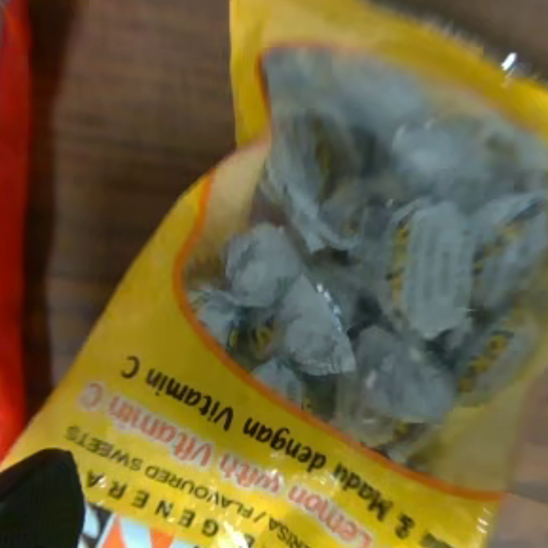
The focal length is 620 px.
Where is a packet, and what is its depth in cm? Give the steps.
Location: (389, 260)
Opposite edges: (138, 257), (514, 433)
Size in the image = sqrt((514 - 138)**2 + (433 - 257)**2) = 415 px
Real size ~ 8.1 cm
Distance = focal length * real size / size in the image = 620 * 8.1 / 415 = 12.1 cm
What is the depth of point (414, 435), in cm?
11.8
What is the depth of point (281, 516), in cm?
12.0
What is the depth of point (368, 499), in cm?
11.5
